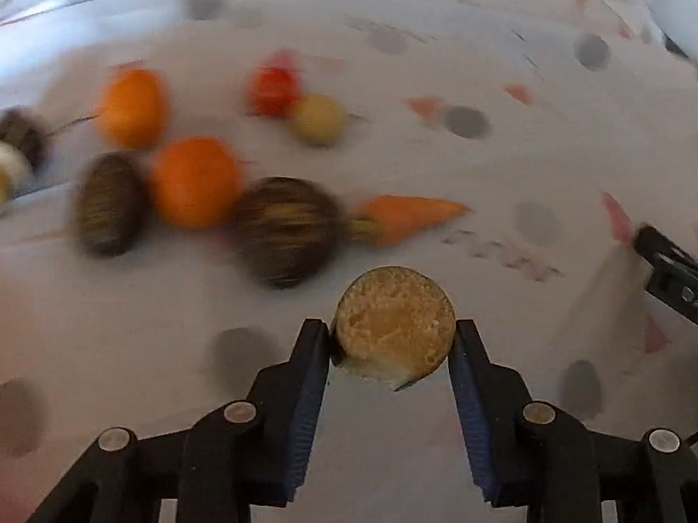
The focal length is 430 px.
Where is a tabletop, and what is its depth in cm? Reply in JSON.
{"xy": [529, 166], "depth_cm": 24.6}
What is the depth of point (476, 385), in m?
0.084
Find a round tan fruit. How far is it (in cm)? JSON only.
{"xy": [395, 326], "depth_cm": 10.5}
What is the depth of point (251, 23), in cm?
26.4
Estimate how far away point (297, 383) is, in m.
0.083
